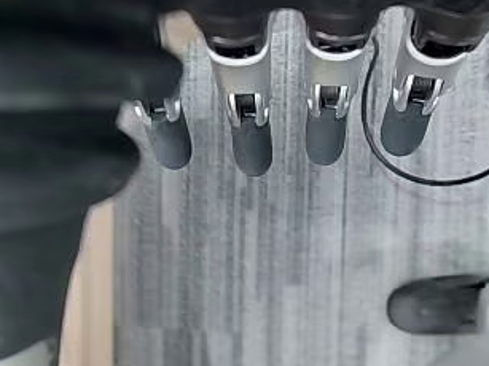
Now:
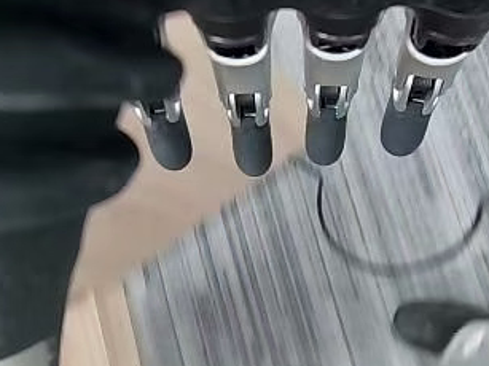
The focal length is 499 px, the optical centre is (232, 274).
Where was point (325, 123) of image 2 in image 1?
on the gripper
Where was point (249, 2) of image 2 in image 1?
on the gripper
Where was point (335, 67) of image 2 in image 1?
on the gripper
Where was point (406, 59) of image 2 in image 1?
on the gripper
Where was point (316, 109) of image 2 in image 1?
on the gripper
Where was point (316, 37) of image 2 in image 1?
on the gripper
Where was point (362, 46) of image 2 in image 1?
on the gripper
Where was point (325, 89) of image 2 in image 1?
on the gripper
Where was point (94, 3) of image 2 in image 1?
on the gripper
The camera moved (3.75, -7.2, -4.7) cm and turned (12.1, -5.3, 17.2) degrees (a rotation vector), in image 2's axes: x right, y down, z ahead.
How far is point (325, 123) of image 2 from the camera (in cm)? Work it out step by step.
Same point in image 1: it moves with the camera, so can't triangulate
Depth by eye ≈ 16.5 cm
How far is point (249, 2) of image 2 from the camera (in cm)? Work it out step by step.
Same point in image 1: it moves with the camera, so can't triangulate
Depth by eye ≈ 7.2 cm
